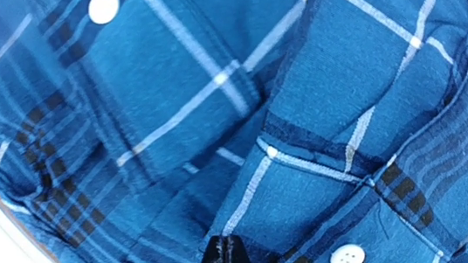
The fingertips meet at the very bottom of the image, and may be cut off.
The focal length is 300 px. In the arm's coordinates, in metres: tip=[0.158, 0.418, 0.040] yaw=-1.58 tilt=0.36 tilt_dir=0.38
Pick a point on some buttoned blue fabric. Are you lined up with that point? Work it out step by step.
Buttoned blue fabric: at (224, 58)
Where the gripper would land: (228, 235)
Offset right in the picture ~ 0.000 m
Offset up in the picture ~ 0.065 m
Picture right, in the arm's axes = (cos(yaw), sin(yaw)) = (cos(-1.58), sin(-1.58)) = (-0.009, -1.000)
Picture up, in the arm's axes = (-sin(yaw), cos(yaw)) = (1.000, -0.009)
Move = offset right * picture right + offset up * picture up = 0.000 * (-0.009, -1.000) + 0.065 * (1.000, -0.009) = (0.065, -0.001) m
New position = tip + move = (0.158, 0.418) + (0.065, -0.001) = (0.223, 0.417) m
Distance to move = sqrt(0.065**2 + (-0.001)**2) = 0.065 m
Lined up (within 0.02 m)? 0.065 >= 0.02, so no
